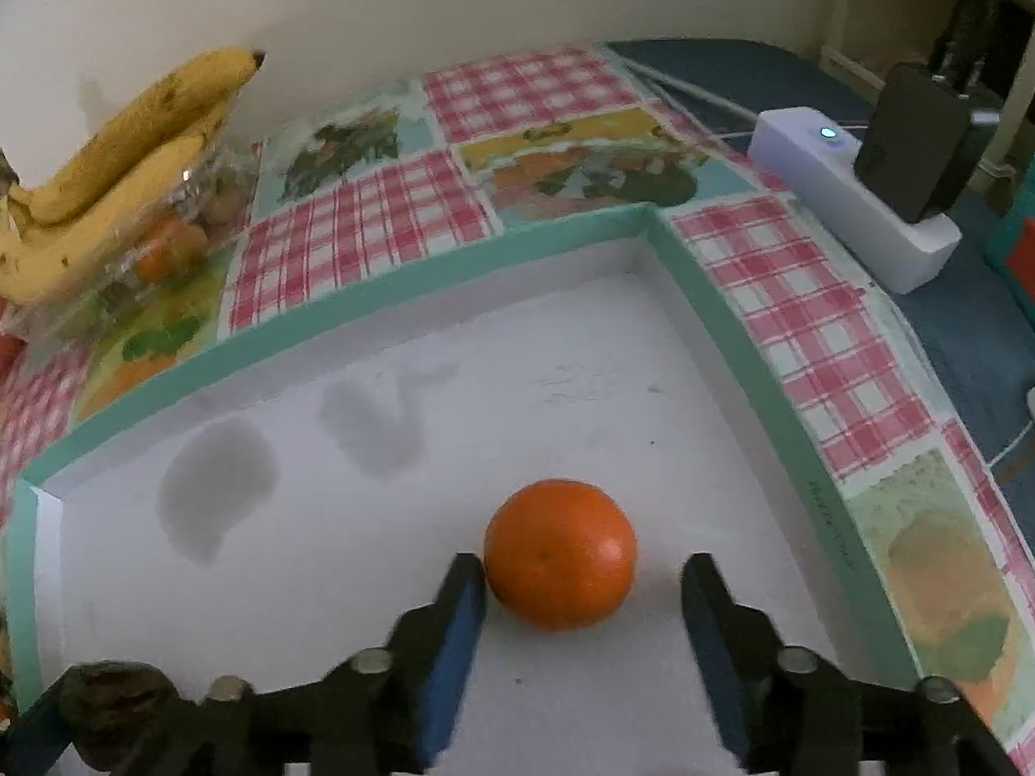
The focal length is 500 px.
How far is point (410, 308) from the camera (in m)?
0.152
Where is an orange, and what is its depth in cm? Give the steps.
Pixel: (559, 554)
Edges: (483, 555), (637, 555)
Apparent size = 637 − 483 = 154 px
Real size ≈ 3.4 cm
Distance = focal length × real size ÷ apparent size = 500 × 3.4 ÷ 154 = 11.0 cm
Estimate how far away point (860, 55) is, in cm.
31.4
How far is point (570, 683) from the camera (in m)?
0.118
